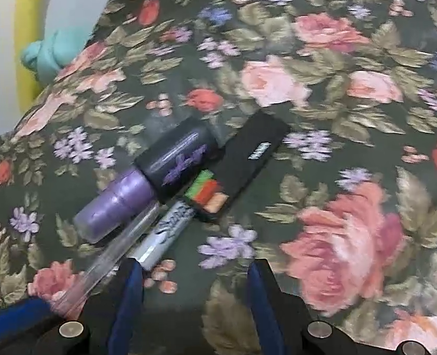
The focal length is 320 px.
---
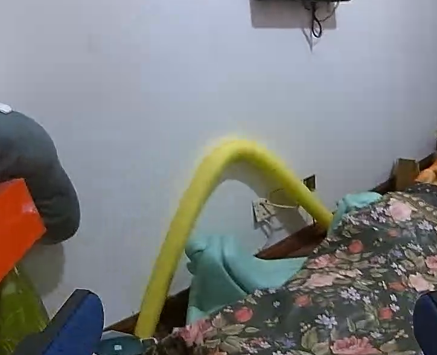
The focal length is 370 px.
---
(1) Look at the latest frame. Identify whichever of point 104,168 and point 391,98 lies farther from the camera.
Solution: Point 391,98.
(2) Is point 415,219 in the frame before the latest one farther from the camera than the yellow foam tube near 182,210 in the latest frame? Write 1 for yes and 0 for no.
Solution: 0
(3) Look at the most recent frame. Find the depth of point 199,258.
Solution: 981 millimeters.
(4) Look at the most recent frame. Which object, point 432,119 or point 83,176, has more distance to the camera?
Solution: Point 432,119.
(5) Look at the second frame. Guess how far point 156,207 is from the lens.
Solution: 1098 millimeters.
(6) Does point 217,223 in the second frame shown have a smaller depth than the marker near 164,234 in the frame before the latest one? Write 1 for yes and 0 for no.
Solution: 0
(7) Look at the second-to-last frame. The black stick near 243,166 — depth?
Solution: 172 millimeters.
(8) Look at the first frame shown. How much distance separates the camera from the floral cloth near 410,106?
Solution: 170 millimeters.
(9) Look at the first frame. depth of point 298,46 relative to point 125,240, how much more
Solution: 56 millimeters.
